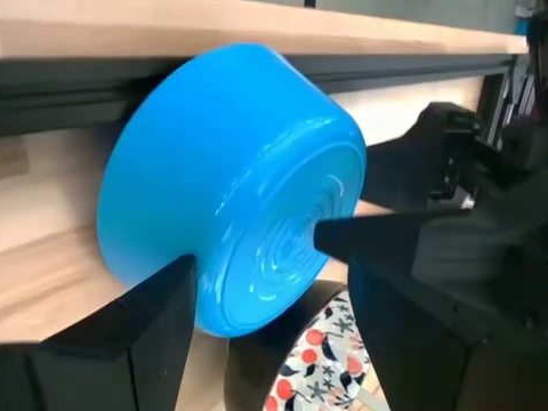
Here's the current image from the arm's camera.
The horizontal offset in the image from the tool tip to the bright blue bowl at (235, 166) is 0.5 inches left.
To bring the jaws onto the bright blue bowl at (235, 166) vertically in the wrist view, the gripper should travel 1.3 inches up.
